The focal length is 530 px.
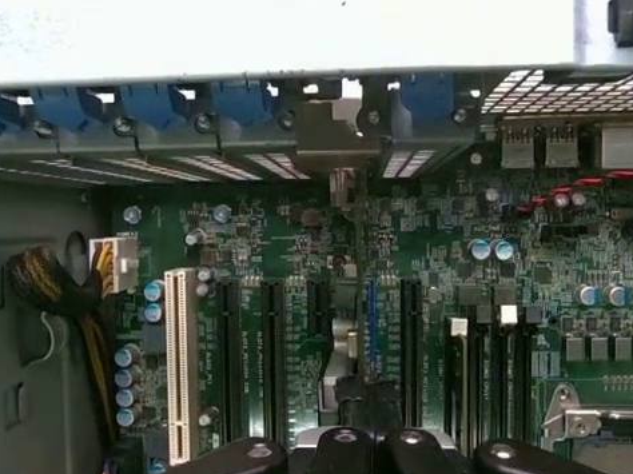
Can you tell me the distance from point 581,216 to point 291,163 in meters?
0.137

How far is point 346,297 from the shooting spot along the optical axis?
0.760ft

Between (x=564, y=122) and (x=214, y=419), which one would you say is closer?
(x=564, y=122)

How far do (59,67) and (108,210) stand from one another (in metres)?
0.166

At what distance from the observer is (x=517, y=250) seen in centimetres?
22.8

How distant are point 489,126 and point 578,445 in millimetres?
145

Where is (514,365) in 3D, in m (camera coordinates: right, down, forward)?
(0.087, 0.056, 0.227)

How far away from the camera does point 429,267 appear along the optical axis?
0.232 metres

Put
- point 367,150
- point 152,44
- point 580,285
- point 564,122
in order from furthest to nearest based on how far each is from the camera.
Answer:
point 580,285
point 564,122
point 367,150
point 152,44

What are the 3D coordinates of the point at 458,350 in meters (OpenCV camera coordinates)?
(0.059, 0.047, 0.214)

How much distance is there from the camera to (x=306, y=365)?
0.237m

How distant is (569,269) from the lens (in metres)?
0.226

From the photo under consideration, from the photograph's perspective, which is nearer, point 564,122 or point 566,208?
point 564,122

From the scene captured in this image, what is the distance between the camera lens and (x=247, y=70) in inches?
3.37

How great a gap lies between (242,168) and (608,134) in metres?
0.139

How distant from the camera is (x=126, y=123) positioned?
129 millimetres

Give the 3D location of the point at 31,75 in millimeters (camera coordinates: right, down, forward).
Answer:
(-48, -27, 89)

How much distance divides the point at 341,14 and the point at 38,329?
0.575 feet

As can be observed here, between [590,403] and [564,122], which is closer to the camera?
[564,122]

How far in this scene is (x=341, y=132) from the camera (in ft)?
0.420

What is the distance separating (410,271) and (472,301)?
0.029 meters

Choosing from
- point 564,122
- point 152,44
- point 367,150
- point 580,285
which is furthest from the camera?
point 580,285

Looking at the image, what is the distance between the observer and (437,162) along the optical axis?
171 mm
